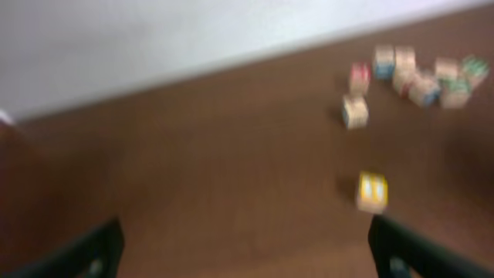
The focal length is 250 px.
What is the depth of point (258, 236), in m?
0.34
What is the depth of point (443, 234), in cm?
30.7
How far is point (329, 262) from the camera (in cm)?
31.1
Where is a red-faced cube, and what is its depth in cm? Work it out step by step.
Location: (360, 72)
Edge pixels: (350, 78), (369, 80)
Size in pixels = √((369 - 350)² + (80 - 78)²) = 19 px
Actual size ≈ 3.2 cm
Distance from the camera = focal length × actual size / size in pixels = 250 × 3.2 / 19 = 42.1 cm
